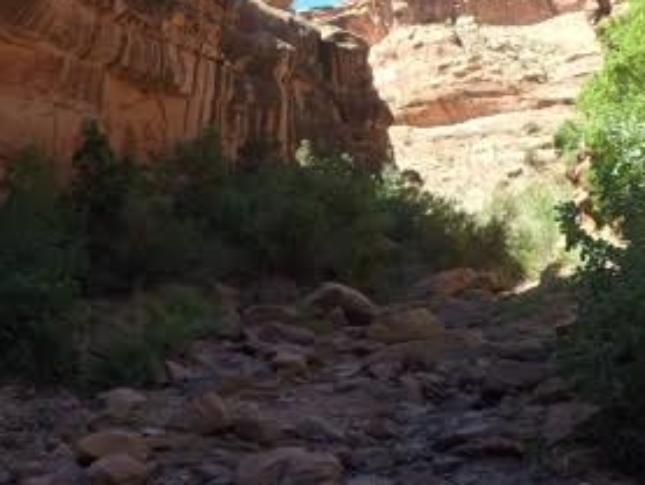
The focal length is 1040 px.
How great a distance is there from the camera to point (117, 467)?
7969mm

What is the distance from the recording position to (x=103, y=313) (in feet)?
49.8

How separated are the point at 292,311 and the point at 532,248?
35.2 ft

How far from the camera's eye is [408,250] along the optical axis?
79.4ft

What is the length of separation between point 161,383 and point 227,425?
102 inches

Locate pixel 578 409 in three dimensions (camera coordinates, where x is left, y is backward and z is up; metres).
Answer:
(-1.97, -8.63, -1.28)

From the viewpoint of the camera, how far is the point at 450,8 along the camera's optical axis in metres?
70.2

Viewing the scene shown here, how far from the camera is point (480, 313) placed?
16614 millimetres

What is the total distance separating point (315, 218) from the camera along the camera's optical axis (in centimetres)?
2058

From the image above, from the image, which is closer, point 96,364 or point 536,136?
point 96,364

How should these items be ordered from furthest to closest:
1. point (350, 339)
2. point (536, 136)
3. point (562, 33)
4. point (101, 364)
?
point (562, 33) → point (536, 136) → point (350, 339) → point (101, 364)

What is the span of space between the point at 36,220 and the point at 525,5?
6082 cm

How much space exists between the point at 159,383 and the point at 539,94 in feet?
151

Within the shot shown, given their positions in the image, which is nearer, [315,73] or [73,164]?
[73,164]

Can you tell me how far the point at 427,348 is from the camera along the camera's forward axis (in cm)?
1251

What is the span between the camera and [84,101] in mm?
20051

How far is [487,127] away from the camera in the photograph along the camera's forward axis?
53113 mm

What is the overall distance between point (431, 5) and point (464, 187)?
27.7 metres

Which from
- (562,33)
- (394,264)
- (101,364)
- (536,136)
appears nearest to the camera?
(101,364)

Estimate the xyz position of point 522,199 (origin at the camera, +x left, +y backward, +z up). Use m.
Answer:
(-5.50, -29.91, 1.25)

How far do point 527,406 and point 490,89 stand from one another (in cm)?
4878

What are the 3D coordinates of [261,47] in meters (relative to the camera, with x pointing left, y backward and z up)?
(1.58, -27.20, 5.14)
